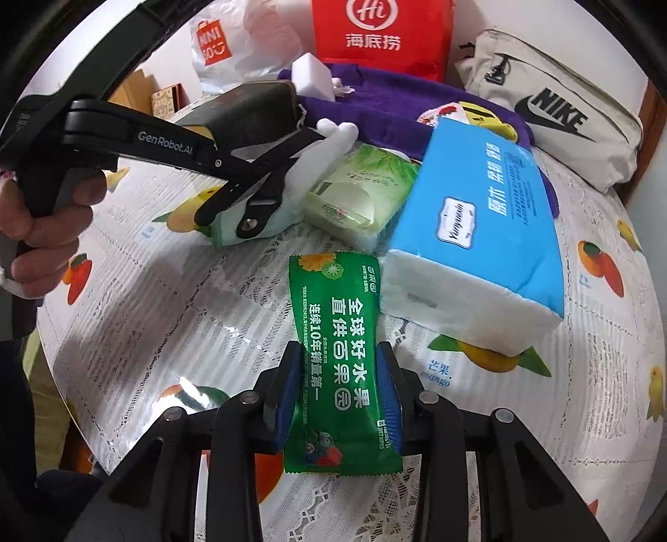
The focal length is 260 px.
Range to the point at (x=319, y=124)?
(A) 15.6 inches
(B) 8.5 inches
(B) 8.5 inches
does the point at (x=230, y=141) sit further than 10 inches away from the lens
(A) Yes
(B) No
(B) No
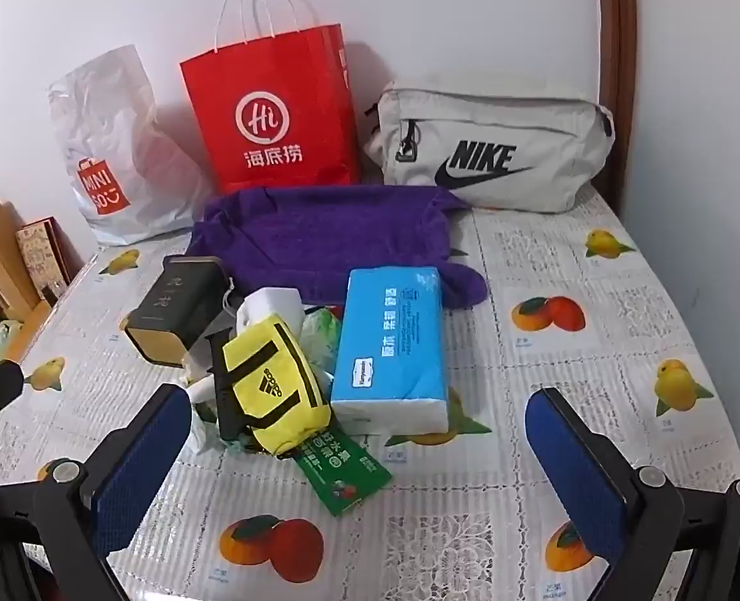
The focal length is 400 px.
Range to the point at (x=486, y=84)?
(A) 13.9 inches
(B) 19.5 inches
(B) 19.5 inches
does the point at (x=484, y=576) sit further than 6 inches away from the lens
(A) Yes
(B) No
(A) Yes
